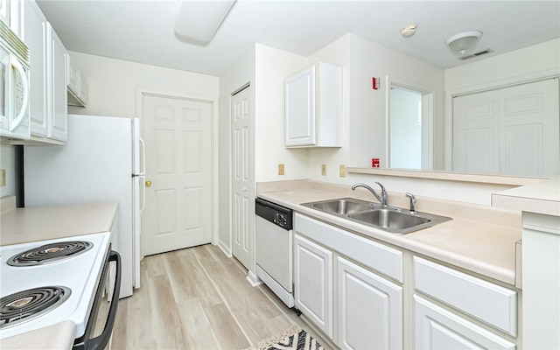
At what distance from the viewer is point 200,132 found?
3.30 metres

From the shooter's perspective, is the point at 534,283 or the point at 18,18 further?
the point at 18,18

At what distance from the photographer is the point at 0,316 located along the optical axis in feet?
1.93

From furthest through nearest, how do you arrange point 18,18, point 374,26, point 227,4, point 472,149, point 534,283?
point 472,149
point 374,26
point 227,4
point 18,18
point 534,283

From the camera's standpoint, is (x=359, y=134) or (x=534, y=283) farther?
(x=359, y=134)

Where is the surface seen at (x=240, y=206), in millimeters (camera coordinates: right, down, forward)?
(-451, 362, 2748)

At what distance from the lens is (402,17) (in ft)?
6.30

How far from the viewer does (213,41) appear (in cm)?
233

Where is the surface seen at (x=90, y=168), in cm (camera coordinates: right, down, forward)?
(-156, -5, 200)

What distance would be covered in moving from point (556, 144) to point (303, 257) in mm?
2730

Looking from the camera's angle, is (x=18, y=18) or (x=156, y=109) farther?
(x=156, y=109)

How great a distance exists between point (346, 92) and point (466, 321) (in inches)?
71.8

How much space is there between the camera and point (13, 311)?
2.02ft

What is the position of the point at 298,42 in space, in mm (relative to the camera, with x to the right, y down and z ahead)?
(180, -1270, 2326)

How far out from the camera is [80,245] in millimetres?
1097

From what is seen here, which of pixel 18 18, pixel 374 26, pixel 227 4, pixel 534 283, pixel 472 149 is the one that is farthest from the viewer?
pixel 472 149

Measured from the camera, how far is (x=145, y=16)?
1.91 meters

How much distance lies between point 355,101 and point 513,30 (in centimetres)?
150

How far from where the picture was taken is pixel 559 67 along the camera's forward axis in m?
2.29

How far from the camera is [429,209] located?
158 cm

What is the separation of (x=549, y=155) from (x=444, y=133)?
952 millimetres

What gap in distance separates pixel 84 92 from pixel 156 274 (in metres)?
1.99

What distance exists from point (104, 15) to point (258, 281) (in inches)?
103
